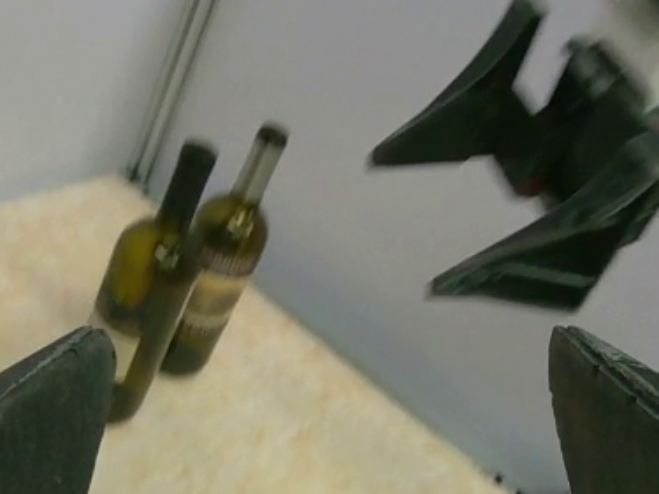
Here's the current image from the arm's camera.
Question: Measure how much further back the surface at (125, 23) is relative to the surface at (552, 130). I need it in centimetres. Answer in JSON.
Answer: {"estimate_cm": 51.3}

Question: Measure how much further back the surface at (39, 255) is relative to the surface at (65, 472). I need it in centimetres. Answer in JSON.
Answer: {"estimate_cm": 73.5}

Question: depth of the surface at (463, 238)
I need it in centimetres. Answer in JSON.
Answer: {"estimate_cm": 90.8}

Question: How much distance separates the camera from the surface at (361, 257) in centimetres? Answer in JSON.
Answer: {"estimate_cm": 98.4}

